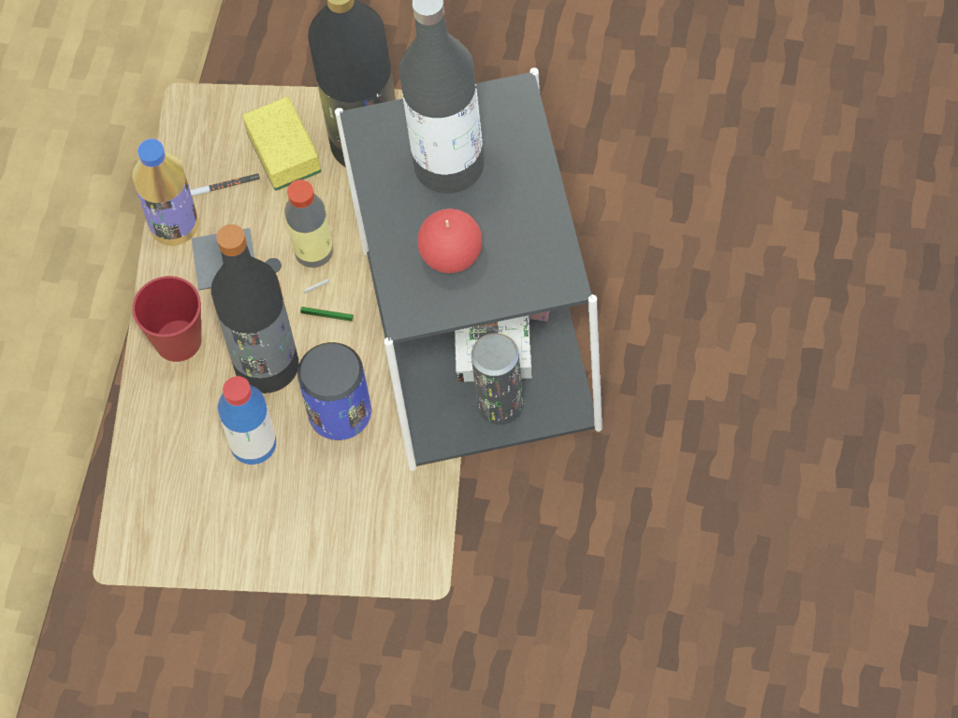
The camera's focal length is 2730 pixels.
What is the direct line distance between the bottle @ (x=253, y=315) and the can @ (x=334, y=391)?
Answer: Approximately 0.13 metres
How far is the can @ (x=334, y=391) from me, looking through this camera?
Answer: Approximately 3.03 metres
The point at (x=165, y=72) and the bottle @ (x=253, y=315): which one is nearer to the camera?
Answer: The bottle @ (x=253, y=315)
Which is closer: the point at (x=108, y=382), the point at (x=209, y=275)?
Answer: The point at (x=209, y=275)
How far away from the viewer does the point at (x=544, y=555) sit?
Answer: Approximately 3.05 metres
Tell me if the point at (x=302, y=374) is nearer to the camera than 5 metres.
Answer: Yes
